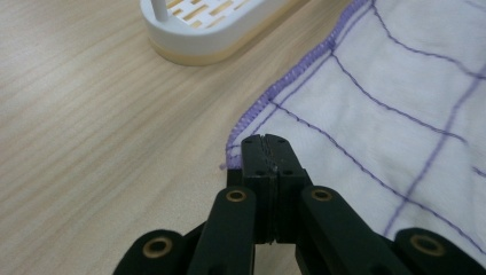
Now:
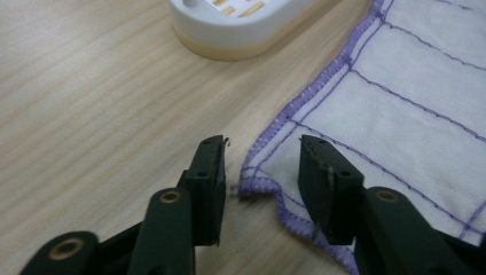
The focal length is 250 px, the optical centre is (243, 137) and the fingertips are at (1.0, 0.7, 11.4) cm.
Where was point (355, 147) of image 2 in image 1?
[327, 131]
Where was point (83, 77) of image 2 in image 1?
[70, 85]
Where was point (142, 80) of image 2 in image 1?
[123, 85]
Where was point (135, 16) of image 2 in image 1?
[116, 32]
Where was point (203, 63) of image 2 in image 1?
[176, 69]
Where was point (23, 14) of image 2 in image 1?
[13, 33]
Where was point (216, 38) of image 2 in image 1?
[186, 46]
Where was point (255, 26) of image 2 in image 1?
[219, 35]
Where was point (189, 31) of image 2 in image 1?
[163, 42]
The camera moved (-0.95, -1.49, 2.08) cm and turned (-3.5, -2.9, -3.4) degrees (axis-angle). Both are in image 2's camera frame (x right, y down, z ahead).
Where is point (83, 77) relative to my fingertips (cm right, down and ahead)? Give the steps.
Match in image 1: (70, 85)
Lens distortion: small
Without the rotation = (70, 85) rotated by (3.5, 2.9, 3.4) degrees = (89, 61)
Parallax in y = 61 - 77 = -16 px
Pixels from centre = 61 - 137 = -76 px
Depth = (focal length × move down - pixels from centre × move ahead) / parallax = (250 × (-1.49) - (-76) × 2.08) / (-16) = (-372.5 - (-158.08)) / (-16) = -214.42 / (-16) = 13.4 cm
Right of the camera = (x - centre x) × depth / focal length = (83 - 243) × 13.4 / 250 = -8.6 cm
Down from the camera = (y - centre y) × depth / focal length = (77 - 137) × 13.4 / 250 = -3.2 cm
From the fingertips = (right, down, depth) - fingertips = (-8.6, -3.2, 13.4) - (1.0, 0.7, 11.4) = (-9.6, -3.9, 2.0) cm
Between the fingers? no
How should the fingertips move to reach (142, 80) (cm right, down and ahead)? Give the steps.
Match in image 1: (123, 85)
Lens distortion: small
Without the rotation = (123, 85) rotated by (3.5, 2.9, 3.4) degrees = (140, 64)
Parallax in y = 64 - 80 = -16 px
Pixels from centre = 64 - 137 = -73 px
Depth = (focal length × move down - pixels from centre × move ahead) / parallax = (250 × (-1.49) - (-73) × 2.08) / (-16) = (-372.5 - (-151.84)) / (-16) = -220.66 / (-16) = 13.8 cm
Right of the camera = (x - centre x) × depth / focal length = (142 - 243) × 13.8 / 250 = -5.6 cm
Down from the camera = (y - centre y) × depth / focal length = (80 - 137) × 13.8 / 250 = -3.1 cm
From the fingertips = (right, down, depth) - fingertips = (-5.6, -3.1, 13.8) - (1.0, 0.7, 11.4) = (-6.6, -3.8, 2.4) cm
Between the fingers? no
